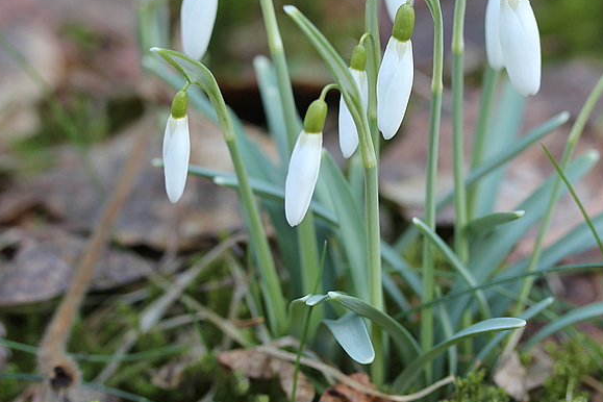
Work out whether the point at [137, 363] or the fallen leaf @ [142, 199] is the more distant one.
A) the fallen leaf @ [142, 199] B) the point at [137, 363]
Answer:
A
Work out how far the flower stem @ [432, 176] is from the dry stick @ [81, 279].
A) 0.201 meters B) 0.312 meters C) 0.484 meters D) 0.130 meters
Answer:
D
Find the distance between the dry stick @ [81, 279] and the camera.
A) 0.487 meters B) 0.333 meters
Answer:
B
Quick one: depth of the flower stem @ [432, 176]?
A) 0.494 meters B) 0.882 meters C) 0.277 meters D) 0.155 meters
Answer:
C
Which of the point at [39, 44] and the point at [172, 239] is at the greater distance from the camera?
A) the point at [39, 44] B) the point at [172, 239]
Answer:
A
Compute the depth of the point at [180, 216] in camera coordinates.
A) 0.267 meters B) 0.376 meters
Answer:
B
Can you measure the fallen leaf @ [142, 199] to the point at [172, 239]?
A) 0.028 meters B) 0.056 meters C) 0.114 meters D) 0.231 meters
Answer:
A
